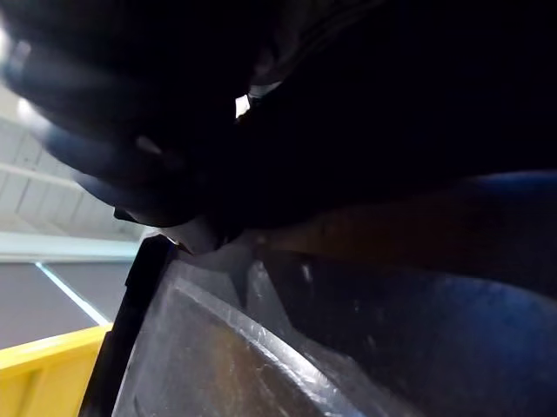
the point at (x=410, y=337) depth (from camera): 2.4 inches
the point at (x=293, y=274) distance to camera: 3.0 inches
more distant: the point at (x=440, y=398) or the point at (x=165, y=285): the point at (x=165, y=285)
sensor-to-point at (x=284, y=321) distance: 3.0 inches
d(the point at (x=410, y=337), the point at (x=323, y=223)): 1.3 inches
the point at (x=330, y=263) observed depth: 2.7 inches
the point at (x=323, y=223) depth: 2.9 inches
